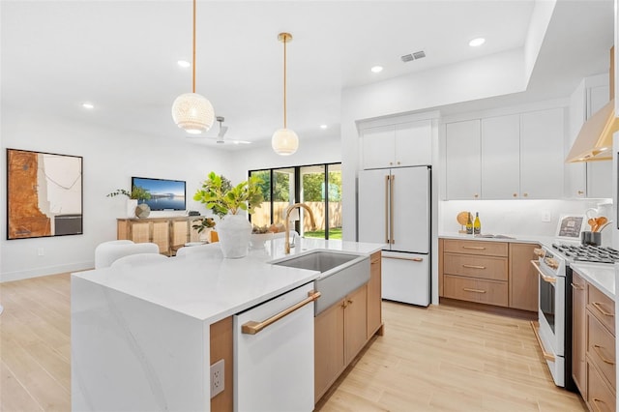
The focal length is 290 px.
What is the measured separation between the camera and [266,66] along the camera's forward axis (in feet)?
10.9

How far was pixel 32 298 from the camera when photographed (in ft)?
12.5

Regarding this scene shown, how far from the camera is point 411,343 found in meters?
2.60

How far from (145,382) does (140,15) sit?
2723 millimetres

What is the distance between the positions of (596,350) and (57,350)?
3.83 m

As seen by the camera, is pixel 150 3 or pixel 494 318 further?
pixel 494 318

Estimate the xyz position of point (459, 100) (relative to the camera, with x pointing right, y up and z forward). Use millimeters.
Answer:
(1688, 1189, 3291)

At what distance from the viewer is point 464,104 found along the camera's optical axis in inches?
133

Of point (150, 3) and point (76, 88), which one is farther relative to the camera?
point (76, 88)

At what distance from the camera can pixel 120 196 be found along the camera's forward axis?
5973 millimetres

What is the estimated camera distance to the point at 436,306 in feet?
11.7

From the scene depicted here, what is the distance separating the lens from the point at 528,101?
10.8ft

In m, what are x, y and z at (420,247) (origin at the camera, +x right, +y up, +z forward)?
(1.32, -0.49, 3.51)

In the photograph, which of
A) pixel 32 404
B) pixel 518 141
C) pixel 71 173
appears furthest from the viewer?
pixel 71 173

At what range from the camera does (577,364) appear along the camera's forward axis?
1.83 m

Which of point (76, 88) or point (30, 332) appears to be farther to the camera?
point (76, 88)

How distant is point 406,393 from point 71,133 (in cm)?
648

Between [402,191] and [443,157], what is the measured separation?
0.78 meters

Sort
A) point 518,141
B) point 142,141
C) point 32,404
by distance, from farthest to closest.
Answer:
point 142,141 → point 518,141 → point 32,404

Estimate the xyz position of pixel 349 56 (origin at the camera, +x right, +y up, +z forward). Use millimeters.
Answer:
(432, 1608, 3154)

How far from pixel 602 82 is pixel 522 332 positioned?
95.2 inches

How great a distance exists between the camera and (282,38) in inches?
108

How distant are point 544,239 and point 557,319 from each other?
144cm
